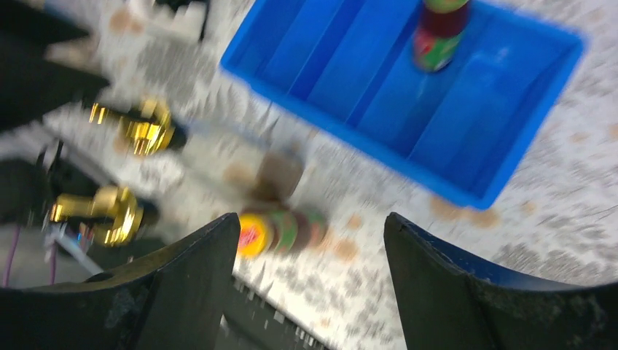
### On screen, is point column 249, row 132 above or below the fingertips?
Above

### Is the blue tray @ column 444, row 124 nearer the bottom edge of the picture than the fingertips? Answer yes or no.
No

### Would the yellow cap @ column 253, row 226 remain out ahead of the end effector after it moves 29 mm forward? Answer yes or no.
Yes

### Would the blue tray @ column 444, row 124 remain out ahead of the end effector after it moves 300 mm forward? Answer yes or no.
No

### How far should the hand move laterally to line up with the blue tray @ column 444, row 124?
Right 168 mm

